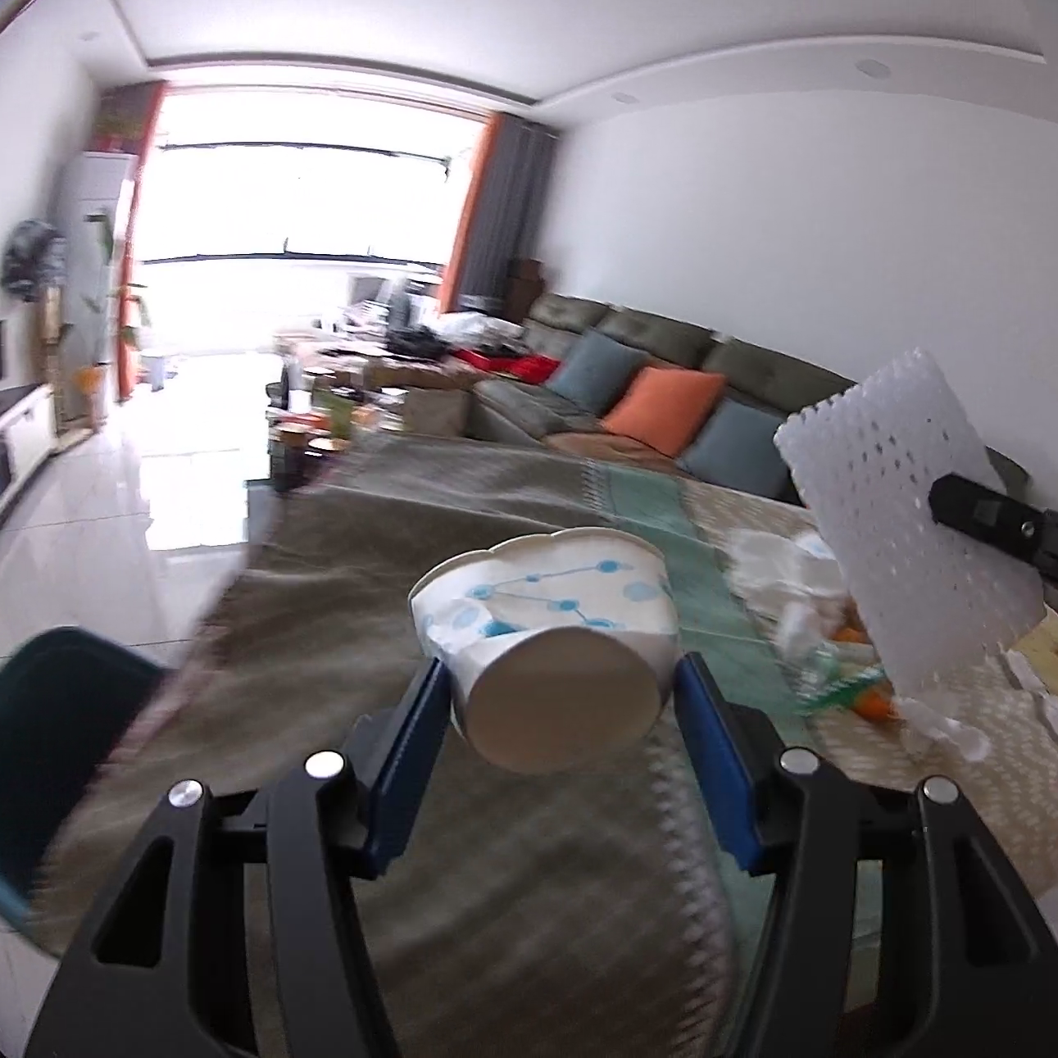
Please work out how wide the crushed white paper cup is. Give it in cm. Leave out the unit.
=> 5.5
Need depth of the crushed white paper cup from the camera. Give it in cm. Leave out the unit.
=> 10.8
